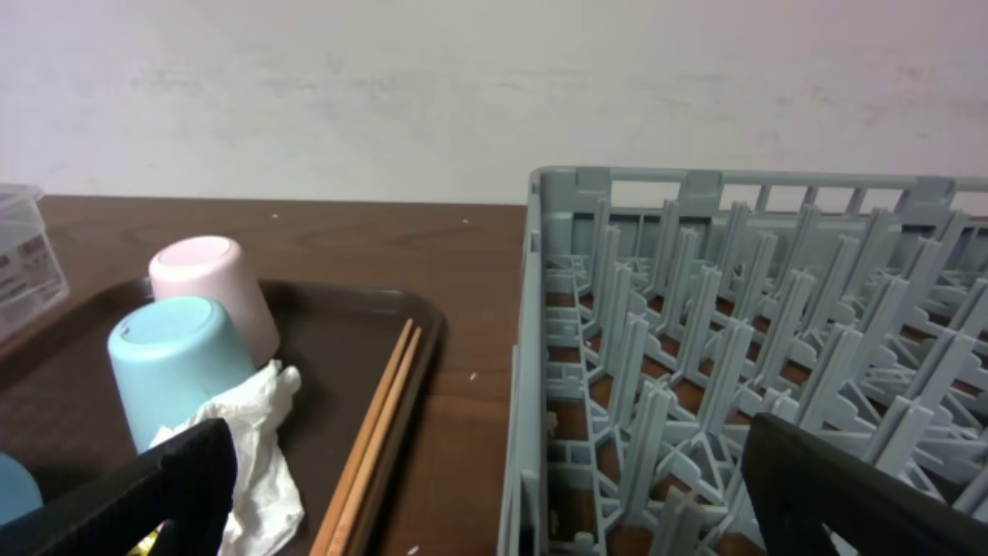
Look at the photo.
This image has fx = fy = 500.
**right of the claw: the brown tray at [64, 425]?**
No

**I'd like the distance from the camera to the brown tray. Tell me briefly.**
About 310 mm from the camera.

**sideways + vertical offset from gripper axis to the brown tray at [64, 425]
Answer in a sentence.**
Shift 267 mm left and 142 mm down.

